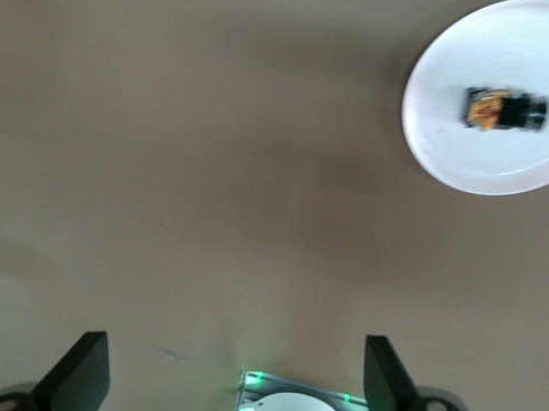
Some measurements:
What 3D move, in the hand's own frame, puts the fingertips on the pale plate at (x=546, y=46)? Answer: right by 0.260 metres, up by 0.158 metres and forward by 0.240 metres
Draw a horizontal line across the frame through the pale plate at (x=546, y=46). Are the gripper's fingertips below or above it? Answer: below
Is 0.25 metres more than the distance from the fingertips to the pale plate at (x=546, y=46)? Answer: no
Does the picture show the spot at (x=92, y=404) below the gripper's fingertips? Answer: yes
